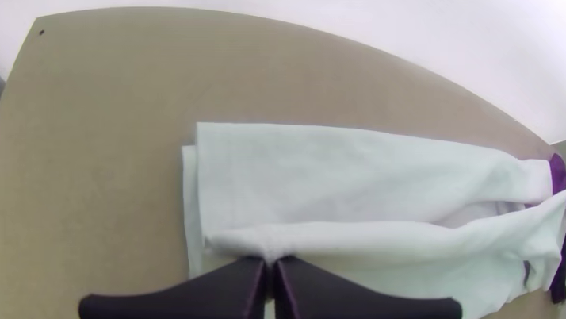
Which is the more faraway one, the t-shirt at <350, 173> or the spot at pixel <490, 198>? Answer in a sentence.
The more distant is the spot at pixel <490, 198>.
Which is the more faraway one, the spot at pixel <153, 71> or the spot at pixel <323, 118>? Answer in a sentence.
The more distant is the spot at pixel <323, 118>.
So how far away from us is the spot at pixel <281, 149> in this picture? Answer in a sentence.
That's 188 mm.
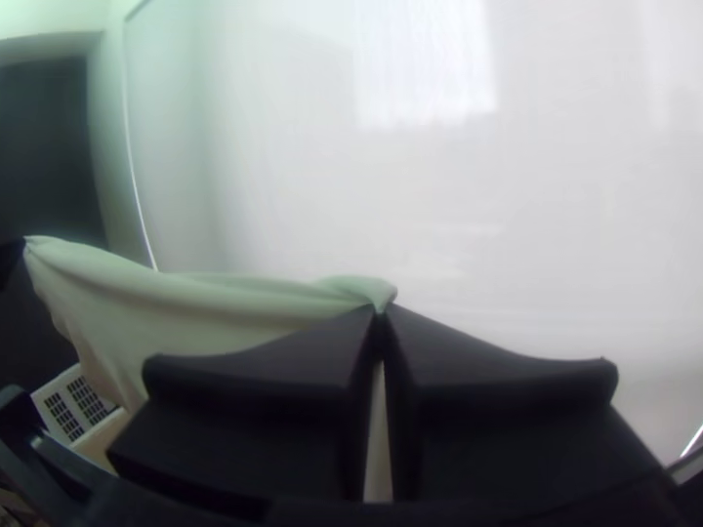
Which is the more faraway one, the spot at pixel <239, 135> or the spot at pixel <642, 140>? Answer in a sentence.
The more distant is the spot at pixel <239, 135>.
Which is the more faraway one, the spot at pixel <241, 45> or the spot at pixel <357, 30>? Answer in a sentence.
The more distant is the spot at pixel <241, 45>.
So how far away from us is the spot at pixel <512, 414> in this picture? Answer in a sentence.
That's 39 mm.
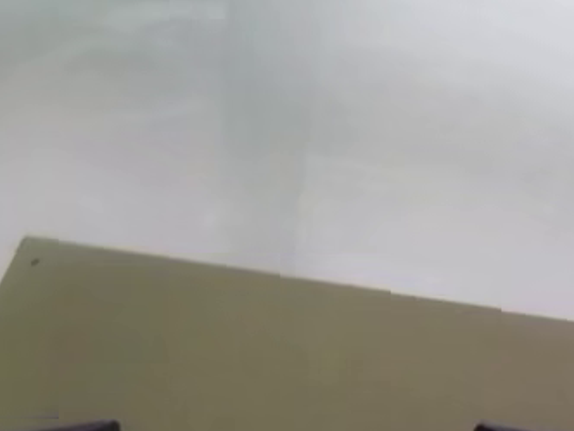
Which is the more faraway one, the spot at pixel <405, 99> or the spot at pixel <505, 277>? Answer in a sentence.
The more distant is the spot at pixel <505, 277>.
So how far away from us is the spot at pixel <422, 198> in this picture? Answer in a sentence.
That's 564 mm.
